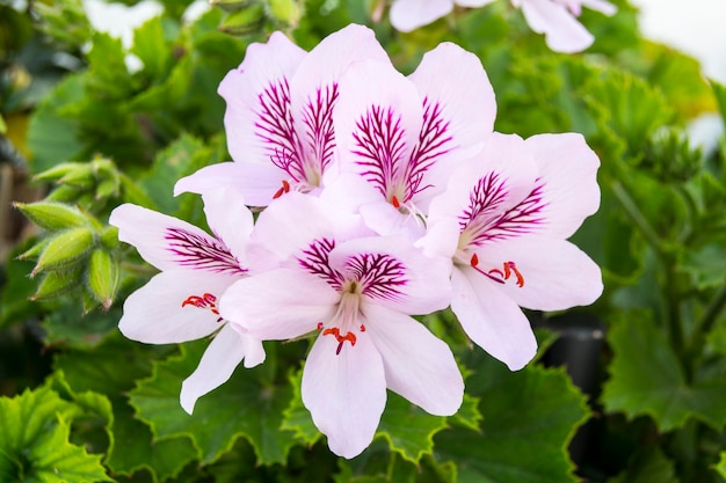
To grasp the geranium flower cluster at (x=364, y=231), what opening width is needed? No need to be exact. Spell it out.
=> nine centimetres
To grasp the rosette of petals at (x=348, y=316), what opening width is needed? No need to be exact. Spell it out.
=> five centimetres
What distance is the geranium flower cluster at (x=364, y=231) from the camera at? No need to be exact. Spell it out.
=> twenty-three centimetres
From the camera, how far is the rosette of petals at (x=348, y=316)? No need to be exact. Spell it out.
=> twenty-five centimetres
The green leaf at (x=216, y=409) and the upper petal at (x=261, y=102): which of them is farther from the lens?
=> the green leaf
